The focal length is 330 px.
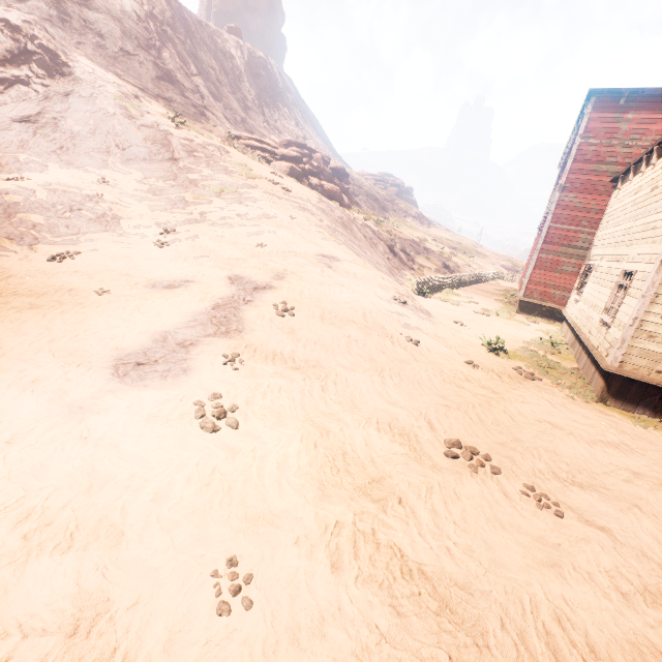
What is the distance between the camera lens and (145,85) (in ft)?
82.1

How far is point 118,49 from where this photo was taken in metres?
25.6

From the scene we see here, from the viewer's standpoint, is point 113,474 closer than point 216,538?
No

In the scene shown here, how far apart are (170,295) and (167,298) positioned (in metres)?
0.18

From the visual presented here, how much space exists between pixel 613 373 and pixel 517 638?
7877mm

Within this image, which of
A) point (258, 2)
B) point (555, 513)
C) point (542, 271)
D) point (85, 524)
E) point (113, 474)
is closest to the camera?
point (85, 524)

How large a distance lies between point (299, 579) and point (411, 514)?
153 cm

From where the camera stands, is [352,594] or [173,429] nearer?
[352,594]

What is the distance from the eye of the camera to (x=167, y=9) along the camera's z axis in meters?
33.9

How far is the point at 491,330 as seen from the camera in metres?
14.1

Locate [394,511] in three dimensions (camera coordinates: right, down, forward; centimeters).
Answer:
(75, 213, 390)

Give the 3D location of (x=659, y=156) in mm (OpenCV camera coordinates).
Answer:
(10054, -5336, 10133)

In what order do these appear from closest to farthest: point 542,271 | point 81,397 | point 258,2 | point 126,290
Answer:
point 81,397
point 126,290
point 542,271
point 258,2

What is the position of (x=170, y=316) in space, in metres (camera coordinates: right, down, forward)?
(-3.68, -0.34, 7.57)

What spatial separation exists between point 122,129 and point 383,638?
2141cm

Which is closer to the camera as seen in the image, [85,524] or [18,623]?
[18,623]

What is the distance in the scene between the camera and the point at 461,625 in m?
2.90

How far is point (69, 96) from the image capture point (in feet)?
54.6

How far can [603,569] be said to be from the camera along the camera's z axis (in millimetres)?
3775

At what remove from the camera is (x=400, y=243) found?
100ft

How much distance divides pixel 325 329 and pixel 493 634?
20.4ft

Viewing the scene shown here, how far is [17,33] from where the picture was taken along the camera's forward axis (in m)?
16.8

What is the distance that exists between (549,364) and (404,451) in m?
8.25
